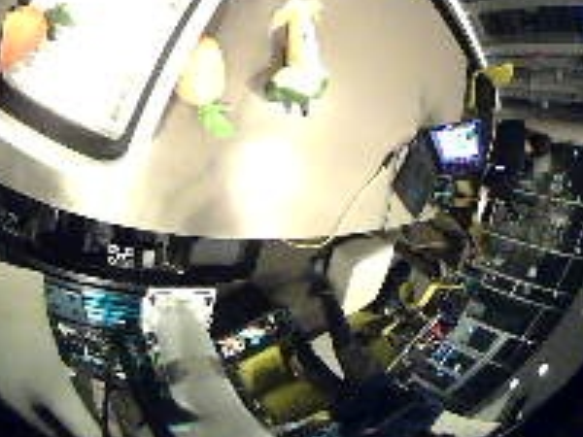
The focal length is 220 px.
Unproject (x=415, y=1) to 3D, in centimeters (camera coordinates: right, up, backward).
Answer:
(49.1, 69.1, -44.9)

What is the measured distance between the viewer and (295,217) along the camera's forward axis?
0.556 metres

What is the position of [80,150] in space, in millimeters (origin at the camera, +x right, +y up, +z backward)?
(-261, 50, -195)

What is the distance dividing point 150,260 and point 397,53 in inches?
42.75

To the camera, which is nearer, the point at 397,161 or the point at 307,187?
the point at 307,187

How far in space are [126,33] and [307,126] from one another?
1.286ft

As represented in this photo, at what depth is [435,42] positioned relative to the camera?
0.601 meters

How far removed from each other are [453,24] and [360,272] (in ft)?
10.079

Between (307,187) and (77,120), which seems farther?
(307,187)

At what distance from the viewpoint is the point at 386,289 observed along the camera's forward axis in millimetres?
2832

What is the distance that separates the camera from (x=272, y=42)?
1.024 feet

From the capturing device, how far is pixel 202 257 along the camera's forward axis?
1.242 m

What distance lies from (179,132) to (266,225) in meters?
0.282

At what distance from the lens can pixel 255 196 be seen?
18.30 inches

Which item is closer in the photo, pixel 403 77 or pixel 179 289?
pixel 179 289

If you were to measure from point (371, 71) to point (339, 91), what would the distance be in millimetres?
139

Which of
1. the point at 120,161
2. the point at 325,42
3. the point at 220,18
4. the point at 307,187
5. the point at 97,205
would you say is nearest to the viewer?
the point at 120,161

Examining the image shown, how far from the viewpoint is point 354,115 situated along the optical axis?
510mm

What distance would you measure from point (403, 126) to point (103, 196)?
83.4cm

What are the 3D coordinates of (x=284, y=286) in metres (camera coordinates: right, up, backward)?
(-0.049, -0.529, -1.779)

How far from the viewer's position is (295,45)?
0.299m

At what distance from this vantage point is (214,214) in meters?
0.437

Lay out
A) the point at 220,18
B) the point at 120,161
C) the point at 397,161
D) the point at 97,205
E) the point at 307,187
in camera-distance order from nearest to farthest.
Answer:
the point at 120,161 → the point at 220,18 → the point at 97,205 → the point at 307,187 → the point at 397,161
